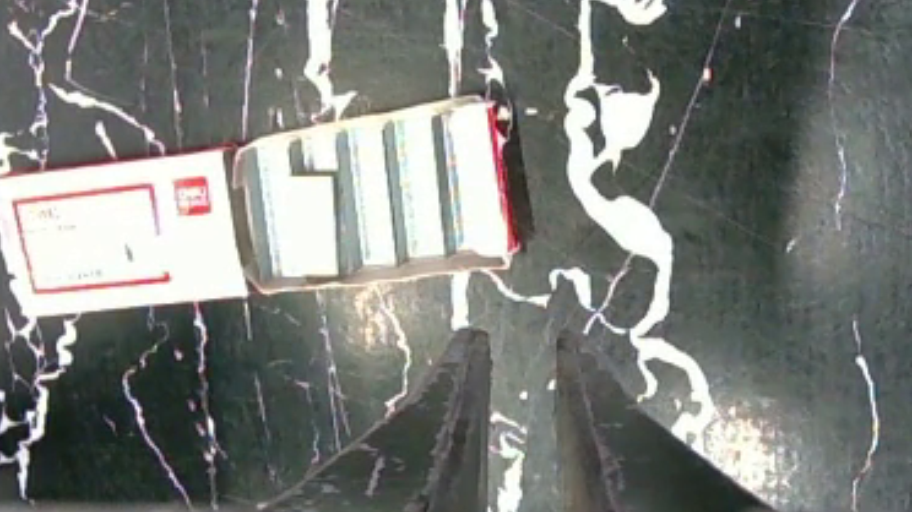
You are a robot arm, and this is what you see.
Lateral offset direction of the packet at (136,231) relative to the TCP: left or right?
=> left
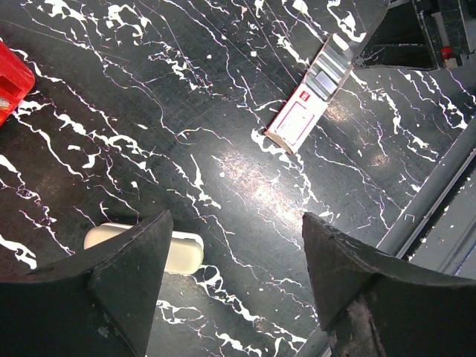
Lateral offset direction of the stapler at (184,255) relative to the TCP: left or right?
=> left
